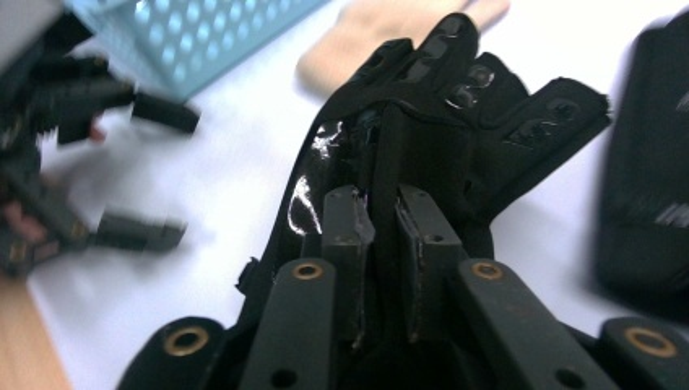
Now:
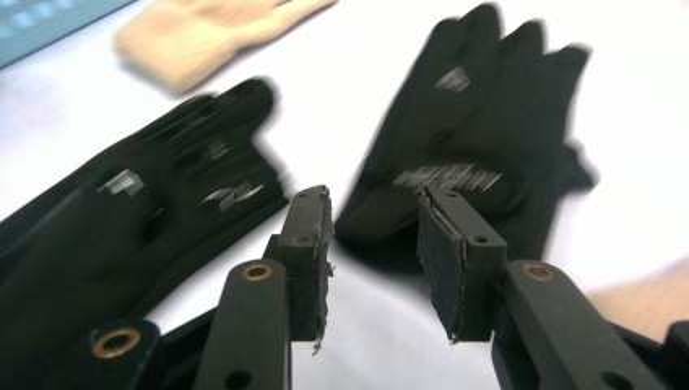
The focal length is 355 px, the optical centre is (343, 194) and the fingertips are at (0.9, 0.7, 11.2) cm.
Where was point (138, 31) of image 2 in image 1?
[324, 57]
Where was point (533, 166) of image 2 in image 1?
out of view
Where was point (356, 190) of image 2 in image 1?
[605, 228]
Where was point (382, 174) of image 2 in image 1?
[637, 209]
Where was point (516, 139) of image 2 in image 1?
out of view
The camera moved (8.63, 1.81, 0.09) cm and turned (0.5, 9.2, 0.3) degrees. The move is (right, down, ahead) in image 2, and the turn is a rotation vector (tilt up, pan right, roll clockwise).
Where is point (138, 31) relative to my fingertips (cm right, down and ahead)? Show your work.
Match in image 1: (324, 57)
Lens distortion: small
Corrected for the turn = (324, 57) rotated by (-0.5, -9.2, -0.3) degrees = (265, 58)
Parallax in x = 265 - 138 = 127 px
Pixels from centre = 265 - 343 = -78 px
Depth = (focal length * move right - pixels from centre * move ahead) / parallax = (355 * 8.63 - (-78) * 0.09) / 127 = (3063.65 - (-7.02)) / 127 = 3070.67 / 127 = 24.2 cm
Right of the camera ~ -14.2 cm
Down from the camera ~ -11.3 cm
Offset = (right, down, depth) - fingertips = (-14.2, -11.3, 24.2) - (0.9, 0.7, 11.2) = (-15.1, -12.0, 13.0) cm
Between the fingers? no
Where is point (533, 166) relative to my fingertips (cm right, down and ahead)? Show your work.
Match in image 1: out of view, so can't triangulate
Estimated depth ~ 16.4 cm
Right of the camera = (x - centre x) * depth / focal length = (533 - 343) * 16.4 / 355 = 8.8 cm
Down from the camera = (y - centre y) * depth / focal length = (166 - 194) * 16.4 / 355 = -1.3 cm
Offset = (right, down, depth) - fingertips = (8.8, -1.3, 16.4) - (0.9, 0.7, 11.2) = (7.9, -2.0, 5.2) cm
Between the fingers? no
